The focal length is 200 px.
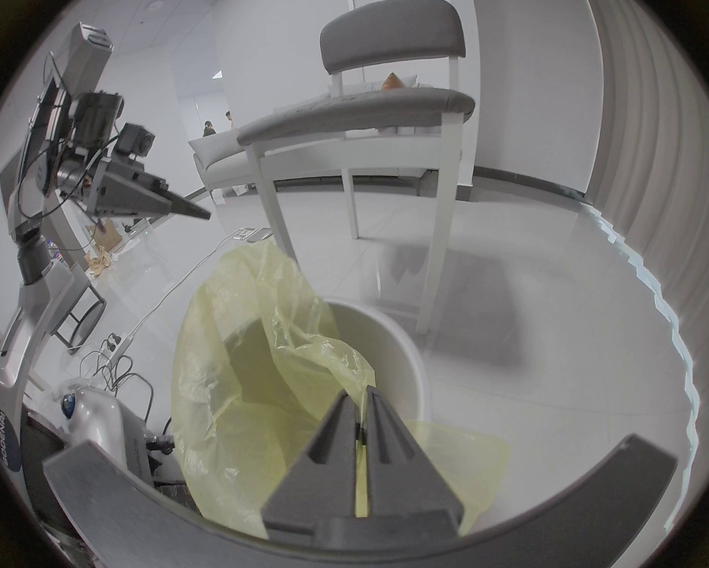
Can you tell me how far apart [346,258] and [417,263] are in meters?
0.25

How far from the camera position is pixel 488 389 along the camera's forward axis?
31.7cm

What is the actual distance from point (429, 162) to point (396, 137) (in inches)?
2.11

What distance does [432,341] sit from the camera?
424 millimetres

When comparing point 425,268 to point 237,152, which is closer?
point 425,268

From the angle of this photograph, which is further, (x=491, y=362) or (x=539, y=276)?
(x=539, y=276)

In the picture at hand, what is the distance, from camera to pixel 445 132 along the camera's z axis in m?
0.18

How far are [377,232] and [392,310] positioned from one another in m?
0.43

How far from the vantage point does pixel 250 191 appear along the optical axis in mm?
1880

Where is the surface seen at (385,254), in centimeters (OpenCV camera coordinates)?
(11.0, -10.5, 69.7)

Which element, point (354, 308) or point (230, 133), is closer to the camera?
point (354, 308)

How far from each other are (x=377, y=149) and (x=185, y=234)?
1.73 metres

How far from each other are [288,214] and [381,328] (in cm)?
113.8

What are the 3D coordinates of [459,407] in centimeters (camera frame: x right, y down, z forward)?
(19.7, 23.3, 30.7)

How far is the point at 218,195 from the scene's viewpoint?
2.22m

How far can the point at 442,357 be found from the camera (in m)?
0.39

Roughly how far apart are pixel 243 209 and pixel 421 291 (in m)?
1.52

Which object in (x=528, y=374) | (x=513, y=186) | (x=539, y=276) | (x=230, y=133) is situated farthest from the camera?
(x=230, y=133)

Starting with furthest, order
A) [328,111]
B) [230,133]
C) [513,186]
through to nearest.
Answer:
[230,133] > [513,186] > [328,111]

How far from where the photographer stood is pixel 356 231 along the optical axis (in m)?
0.79

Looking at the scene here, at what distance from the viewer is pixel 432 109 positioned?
16.2 centimetres

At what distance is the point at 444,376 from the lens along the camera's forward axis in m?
0.36

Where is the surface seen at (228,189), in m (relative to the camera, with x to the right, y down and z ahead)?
(-1.671, -1.249, 2.221)
